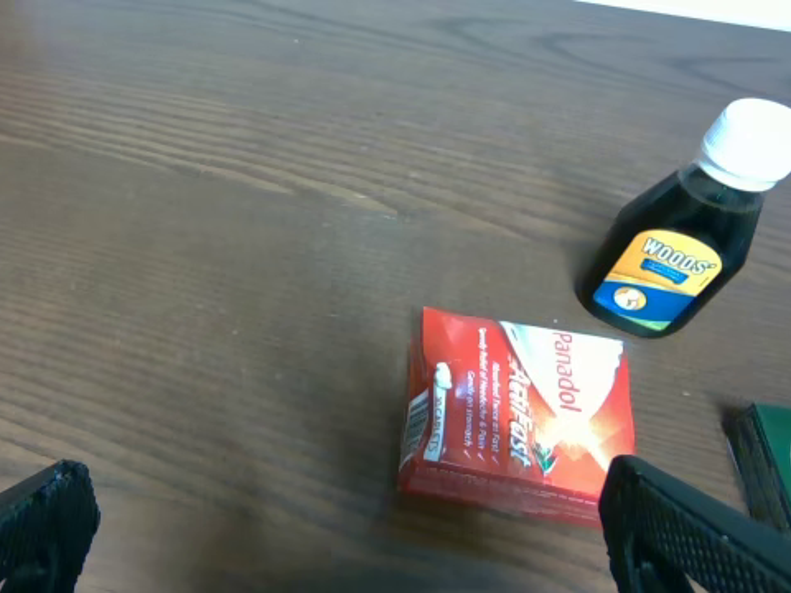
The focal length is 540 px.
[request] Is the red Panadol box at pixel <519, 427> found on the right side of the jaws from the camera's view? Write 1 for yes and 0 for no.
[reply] 1
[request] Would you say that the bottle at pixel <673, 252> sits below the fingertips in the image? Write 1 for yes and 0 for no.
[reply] 0
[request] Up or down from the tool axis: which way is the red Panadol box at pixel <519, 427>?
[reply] down
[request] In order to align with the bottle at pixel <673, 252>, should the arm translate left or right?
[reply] right
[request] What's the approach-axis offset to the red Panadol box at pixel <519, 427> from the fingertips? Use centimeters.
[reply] 8.3 cm
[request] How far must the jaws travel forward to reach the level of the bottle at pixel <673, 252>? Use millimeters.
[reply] 136 mm
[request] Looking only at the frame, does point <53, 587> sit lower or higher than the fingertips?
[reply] lower
